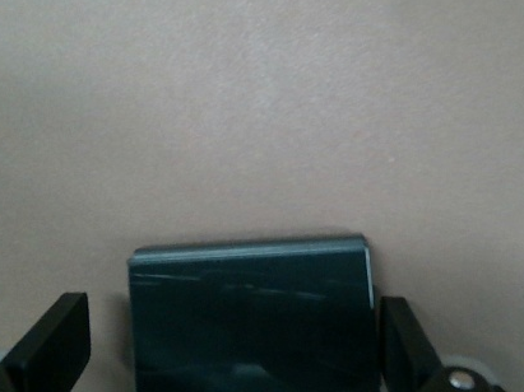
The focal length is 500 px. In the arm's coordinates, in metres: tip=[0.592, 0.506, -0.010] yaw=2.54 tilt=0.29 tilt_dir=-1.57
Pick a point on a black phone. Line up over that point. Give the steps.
Black phone: pixel (249, 331)
Going straight down, the gripper lands at: (238, 308)
Gap right in the image ≈ 0.007 m
Gap up in the image ≈ -0.003 m
Image right, in the arm's axes = (cos(yaw), sin(yaw)) = (cos(2.54), sin(2.54)) = (-0.824, 0.566)
Image up, in the arm's axes = (-sin(yaw), cos(yaw)) = (-0.566, -0.824)
Move = gap right × image right + gap up × image up = 0.007 × (-0.824, 0.566) + (-0.003) × (-0.566, -0.824) = (-0.004, 0.006) m
Target = tip + move = (0.592, 0.506) + (-0.004, 0.006) = (0.588, 0.512) m
Length of the move = √((-0.004)² + 0.006²) = 0.007 m
Lined up to begin with (within 0.02 m)? 0.007 < 0.02, so yes
